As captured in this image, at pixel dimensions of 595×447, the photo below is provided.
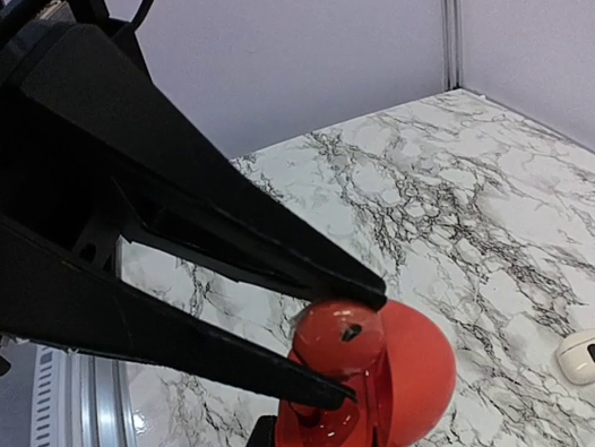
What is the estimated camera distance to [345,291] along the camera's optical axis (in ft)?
0.23

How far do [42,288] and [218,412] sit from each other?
29.2 centimetres

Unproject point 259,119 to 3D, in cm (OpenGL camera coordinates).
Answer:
(-7.0, 19.2, -70.0)

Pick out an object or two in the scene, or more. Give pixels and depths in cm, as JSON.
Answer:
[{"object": "counter", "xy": [491, 192], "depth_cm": 45.7}, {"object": "charging case", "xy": [417, 370], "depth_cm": 6.7}]

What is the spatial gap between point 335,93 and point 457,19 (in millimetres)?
324

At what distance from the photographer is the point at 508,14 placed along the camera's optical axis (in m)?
0.58

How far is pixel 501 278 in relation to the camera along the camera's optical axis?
34.9 cm

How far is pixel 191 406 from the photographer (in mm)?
302

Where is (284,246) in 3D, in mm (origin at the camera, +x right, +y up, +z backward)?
(-2, -4, -64)

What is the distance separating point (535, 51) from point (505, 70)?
93mm

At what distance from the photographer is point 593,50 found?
443 millimetres

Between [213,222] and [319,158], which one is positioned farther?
[319,158]

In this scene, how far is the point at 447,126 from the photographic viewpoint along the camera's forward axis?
617mm

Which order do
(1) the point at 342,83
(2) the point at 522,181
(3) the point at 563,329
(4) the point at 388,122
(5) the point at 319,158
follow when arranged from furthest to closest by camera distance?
(1) the point at 342,83
(4) the point at 388,122
(5) the point at 319,158
(2) the point at 522,181
(3) the point at 563,329

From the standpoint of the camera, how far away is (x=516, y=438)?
0.23 meters

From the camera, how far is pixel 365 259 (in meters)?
0.41

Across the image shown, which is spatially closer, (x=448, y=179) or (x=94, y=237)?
(x=94, y=237)

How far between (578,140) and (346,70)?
451 millimetres
